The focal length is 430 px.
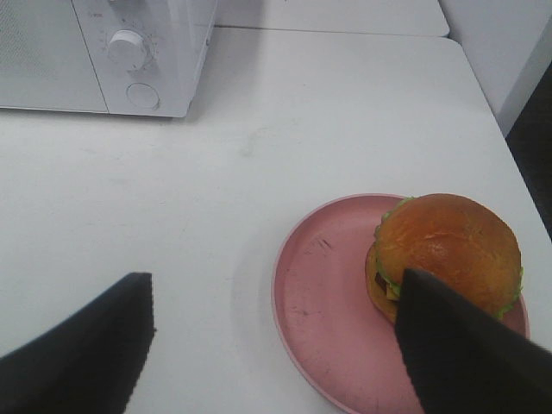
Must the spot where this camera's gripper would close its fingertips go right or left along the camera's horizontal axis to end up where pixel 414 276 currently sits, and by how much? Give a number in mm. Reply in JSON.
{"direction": "right", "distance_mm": 35}

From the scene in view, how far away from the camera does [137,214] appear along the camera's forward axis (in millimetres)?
439

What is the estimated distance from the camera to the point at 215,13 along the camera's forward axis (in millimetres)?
678

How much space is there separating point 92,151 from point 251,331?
0.936ft

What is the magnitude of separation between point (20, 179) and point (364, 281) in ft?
1.227

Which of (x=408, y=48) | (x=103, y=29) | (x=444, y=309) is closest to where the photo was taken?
(x=444, y=309)

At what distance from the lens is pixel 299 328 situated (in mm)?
353

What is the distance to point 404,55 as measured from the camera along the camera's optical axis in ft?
2.131

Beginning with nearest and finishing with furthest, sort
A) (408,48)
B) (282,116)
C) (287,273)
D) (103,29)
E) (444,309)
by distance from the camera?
(444,309)
(287,273)
(103,29)
(282,116)
(408,48)

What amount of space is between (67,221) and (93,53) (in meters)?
0.177

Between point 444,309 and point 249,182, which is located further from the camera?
point 249,182

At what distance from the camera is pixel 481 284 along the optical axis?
273 mm

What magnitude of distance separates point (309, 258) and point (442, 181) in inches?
7.54

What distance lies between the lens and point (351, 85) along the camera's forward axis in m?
0.595

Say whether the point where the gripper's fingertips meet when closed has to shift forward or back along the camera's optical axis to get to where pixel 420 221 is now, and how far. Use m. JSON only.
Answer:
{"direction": "forward", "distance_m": 0.180}

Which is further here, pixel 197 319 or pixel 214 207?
pixel 214 207

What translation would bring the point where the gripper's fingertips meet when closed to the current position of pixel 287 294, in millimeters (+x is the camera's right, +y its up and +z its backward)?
(9, -59, -252)

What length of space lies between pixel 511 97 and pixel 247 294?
426mm

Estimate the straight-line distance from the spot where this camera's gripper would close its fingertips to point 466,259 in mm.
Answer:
199

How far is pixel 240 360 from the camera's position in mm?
346

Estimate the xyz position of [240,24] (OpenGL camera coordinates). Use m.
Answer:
(-0.058, 0.266, -0.698)

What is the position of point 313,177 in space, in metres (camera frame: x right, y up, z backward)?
(0.041, 0.014, -0.481)

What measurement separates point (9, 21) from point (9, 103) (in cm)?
11.6

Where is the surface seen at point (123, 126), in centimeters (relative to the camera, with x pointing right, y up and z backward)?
(-18.6, 7.7, -52.7)

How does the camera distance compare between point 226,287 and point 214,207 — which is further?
point 214,207

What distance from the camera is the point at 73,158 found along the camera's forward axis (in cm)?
49.0

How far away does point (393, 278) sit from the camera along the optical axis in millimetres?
303
